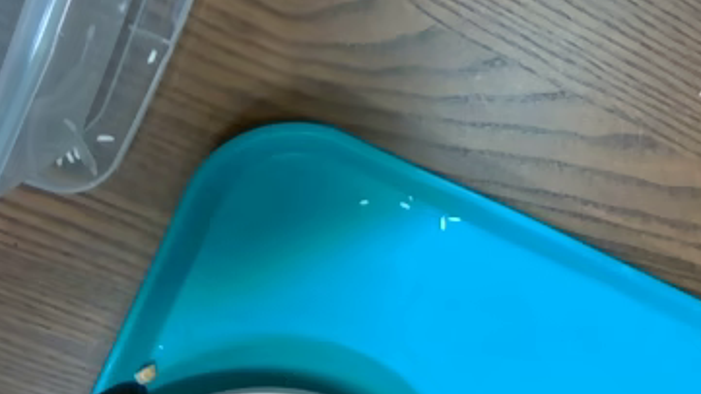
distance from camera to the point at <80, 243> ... 29.0 cm
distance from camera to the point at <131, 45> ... 26.5 cm
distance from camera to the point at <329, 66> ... 27.1 cm
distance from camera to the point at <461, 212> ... 28.0 cm
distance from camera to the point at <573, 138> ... 27.8 cm
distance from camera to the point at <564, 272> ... 29.1 cm
